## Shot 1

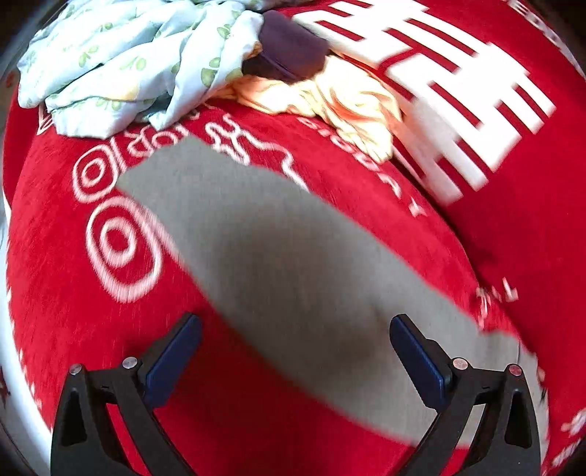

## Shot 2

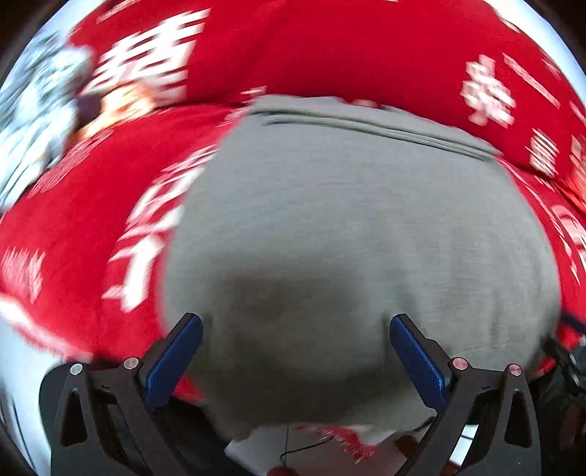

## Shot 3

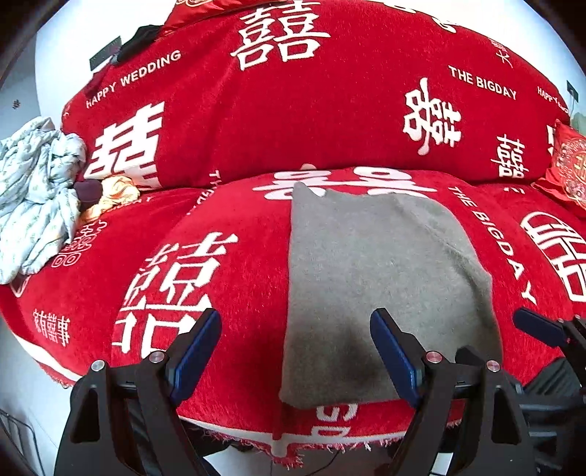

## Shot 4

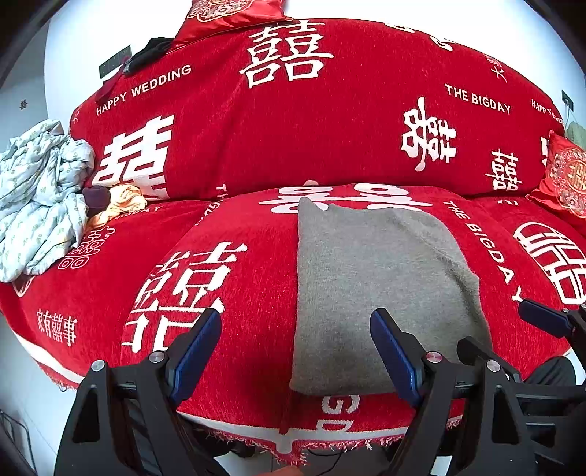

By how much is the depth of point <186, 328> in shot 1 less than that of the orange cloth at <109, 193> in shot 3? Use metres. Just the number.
0.440
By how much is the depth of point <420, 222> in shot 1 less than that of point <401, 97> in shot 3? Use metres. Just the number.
0.187
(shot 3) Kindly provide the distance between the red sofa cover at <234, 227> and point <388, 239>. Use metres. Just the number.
0.235
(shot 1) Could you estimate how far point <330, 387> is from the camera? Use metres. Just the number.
0.111
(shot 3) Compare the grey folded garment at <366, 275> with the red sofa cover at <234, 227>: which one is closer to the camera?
grey folded garment
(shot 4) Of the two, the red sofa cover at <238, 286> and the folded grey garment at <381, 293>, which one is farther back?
red sofa cover
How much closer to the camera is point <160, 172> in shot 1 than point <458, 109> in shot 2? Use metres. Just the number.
0.216
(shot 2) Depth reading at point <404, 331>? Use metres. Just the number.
0.092
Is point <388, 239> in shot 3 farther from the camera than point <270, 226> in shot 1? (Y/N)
Y
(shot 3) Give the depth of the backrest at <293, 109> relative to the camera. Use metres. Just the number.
0.457
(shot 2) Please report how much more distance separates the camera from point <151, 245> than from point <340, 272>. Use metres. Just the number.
0.021
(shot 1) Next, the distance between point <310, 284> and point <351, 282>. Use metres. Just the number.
0.029
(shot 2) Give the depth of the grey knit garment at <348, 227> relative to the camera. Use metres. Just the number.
0.146
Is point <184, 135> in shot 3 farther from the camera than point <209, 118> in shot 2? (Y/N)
Y
